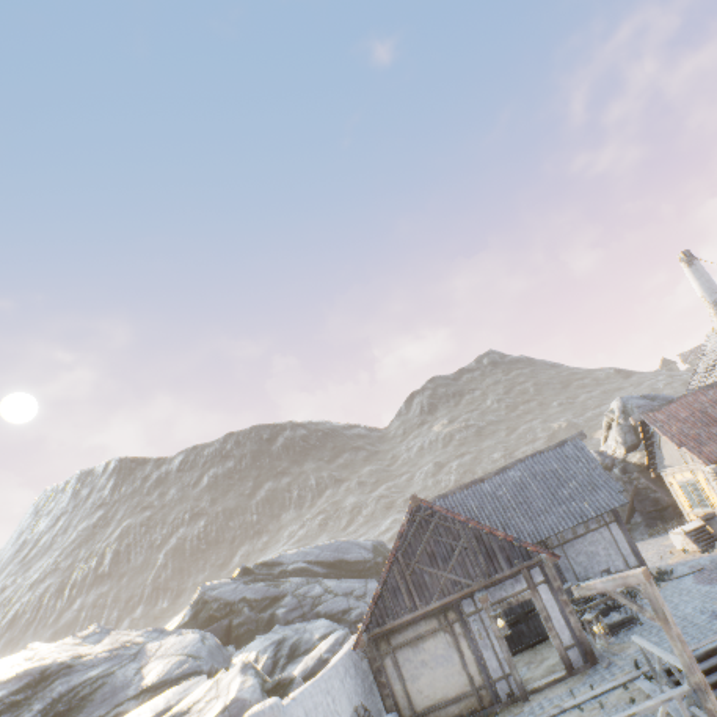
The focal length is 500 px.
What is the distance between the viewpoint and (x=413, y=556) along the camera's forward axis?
14.4m

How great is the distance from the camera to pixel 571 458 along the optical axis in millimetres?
20605

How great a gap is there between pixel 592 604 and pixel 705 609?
3.02 metres

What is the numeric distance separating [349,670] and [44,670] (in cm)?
1584

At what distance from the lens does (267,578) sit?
32.8 meters

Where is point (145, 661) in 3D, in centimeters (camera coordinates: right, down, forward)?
(-934, 1354, 2285)

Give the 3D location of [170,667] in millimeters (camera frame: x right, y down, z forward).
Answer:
(-7864, 13206, 21746)

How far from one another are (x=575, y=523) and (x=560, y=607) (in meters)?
5.33

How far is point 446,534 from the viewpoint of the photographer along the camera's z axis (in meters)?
14.5

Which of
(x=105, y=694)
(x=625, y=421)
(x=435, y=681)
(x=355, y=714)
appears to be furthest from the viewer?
(x=625, y=421)

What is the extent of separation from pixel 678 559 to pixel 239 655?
20369mm

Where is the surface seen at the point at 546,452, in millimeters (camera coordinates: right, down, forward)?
(8351, 4208, 21321)

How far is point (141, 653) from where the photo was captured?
2364 centimetres

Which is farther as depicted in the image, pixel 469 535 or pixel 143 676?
pixel 143 676

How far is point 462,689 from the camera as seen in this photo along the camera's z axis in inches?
528

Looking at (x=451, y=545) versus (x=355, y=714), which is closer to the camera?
(x=355, y=714)

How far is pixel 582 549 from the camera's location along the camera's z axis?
18664mm

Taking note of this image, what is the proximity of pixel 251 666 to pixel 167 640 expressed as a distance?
10.2m

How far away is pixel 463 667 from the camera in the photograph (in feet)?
44.5

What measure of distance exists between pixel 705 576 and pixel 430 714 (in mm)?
10320

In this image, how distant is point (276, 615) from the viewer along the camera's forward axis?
93.1 ft

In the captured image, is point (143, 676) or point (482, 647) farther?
point (143, 676)

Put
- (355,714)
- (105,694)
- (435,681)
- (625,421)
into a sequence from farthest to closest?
(625,421), (105,694), (435,681), (355,714)
